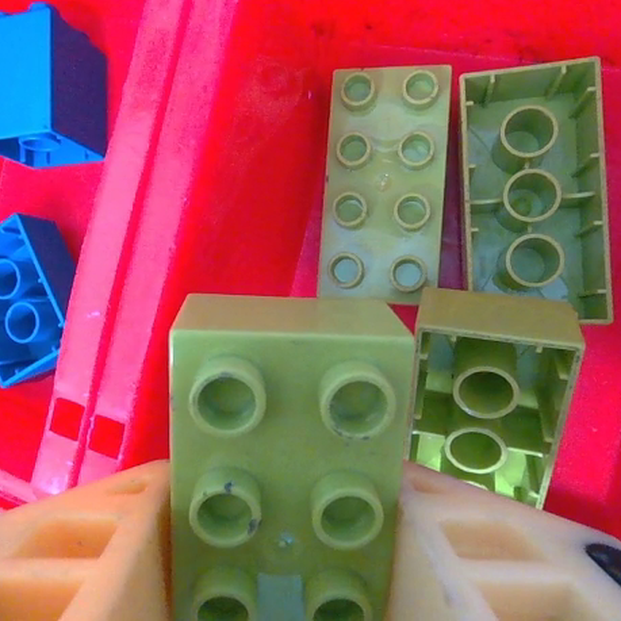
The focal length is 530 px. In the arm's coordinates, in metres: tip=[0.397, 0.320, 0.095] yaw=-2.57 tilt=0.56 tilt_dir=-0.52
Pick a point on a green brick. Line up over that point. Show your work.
Green brick: pixel (292, 390)
Going straight down, the gripper lands at: (278, 486)
Error right in the picture: about 0.009 m
Error up in the picture: about 0.021 m
Picture right, in the arm's axes = (cos(yaw), sin(yaw)) = (cos(-2.57), sin(-2.57)) = (-0.841, -0.541)
Picture up, in the arm's axes = (-sin(yaw), cos(yaw)) = (0.541, -0.841)
Move = error right * picture right + error up * picture up = 0.009 * (-0.841, -0.541) + 0.021 * (0.541, -0.841) = (0.004, -0.023) m
New position = tip + move = (0.397, 0.320) + (0.004, -0.023) = (0.401, 0.297) m
Distance to move = sqrt(0.004^2 + (-0.023)^2) = 0.023 m
Already lined up (within 0.02 m)? 0.023 >= 0.02, so no
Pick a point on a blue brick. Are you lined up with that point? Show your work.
Blue brick: pixel (16, 272)
Going straight down, the gripper lands at: (278, 486)
Error right in the picture: about -0.105 m
Error up in the picture: about 0.042 m
Picture right, in the arm's axes = (cos(yaw), sin(yaw)) = (cos(-2.57), sin(-2.57)) = (-0.841, -0.541)
Picture up, in the arm's axes = (-sin(yaw), cos(yaw)) = (0.541, -0.841)
Move = error right * picture right + error up * picture up = -0.105 * (-0.841, -0.541) + 0.042 * (0.541, -0.841) = (0.111, 0.021) m
New position = tip + move = (0.397, 0.320) + (0.111, 0.021) = (0.508, 0.341) m
Distance to move = sqrt(0.111^2 + 0.021^2) = 0.113 m
Lined up (within 0.02 m)? 0.113 >= 0.02, so no
